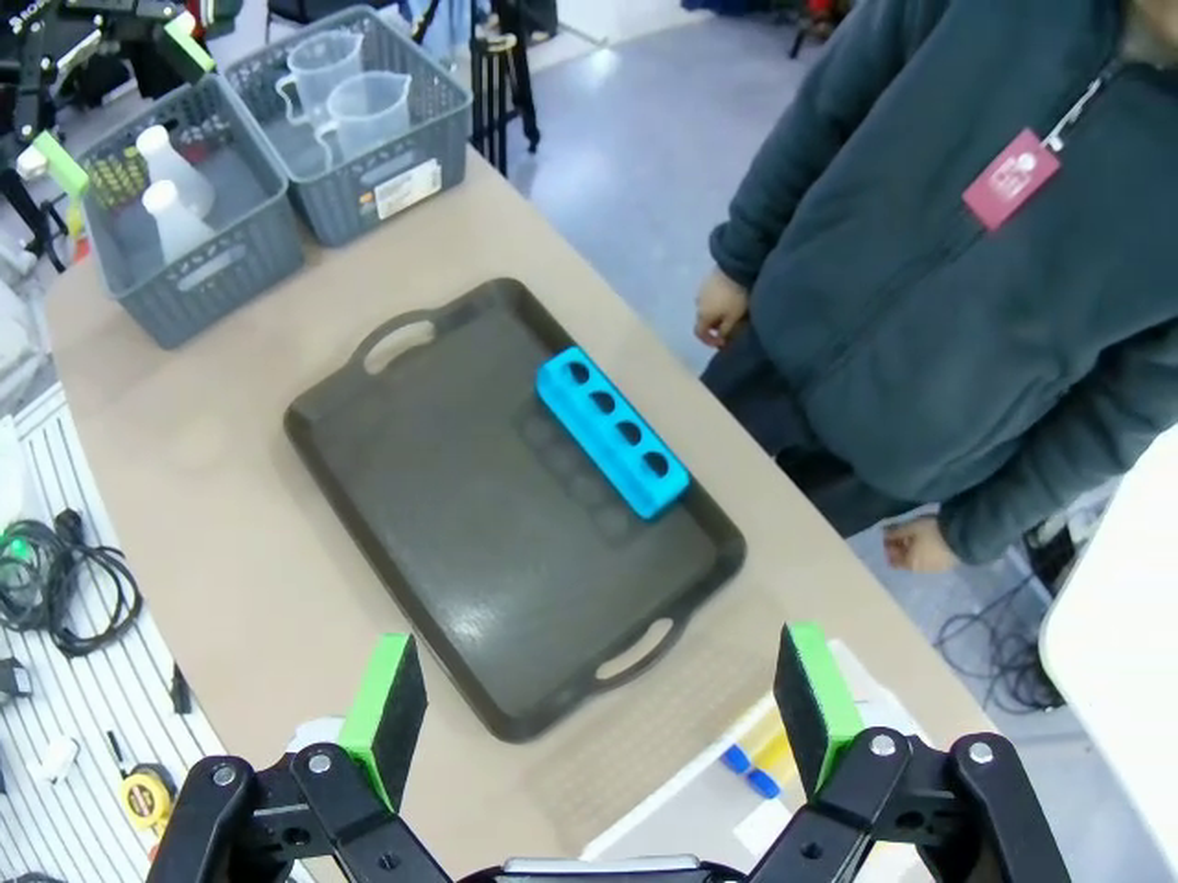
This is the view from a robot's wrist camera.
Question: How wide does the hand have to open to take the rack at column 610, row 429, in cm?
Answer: 6.5 cm

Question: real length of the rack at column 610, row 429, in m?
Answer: 0.174 m

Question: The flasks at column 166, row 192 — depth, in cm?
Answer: 56.3 cm

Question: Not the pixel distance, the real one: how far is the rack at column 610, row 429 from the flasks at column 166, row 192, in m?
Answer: 0.526 m

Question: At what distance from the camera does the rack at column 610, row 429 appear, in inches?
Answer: 23.4 in

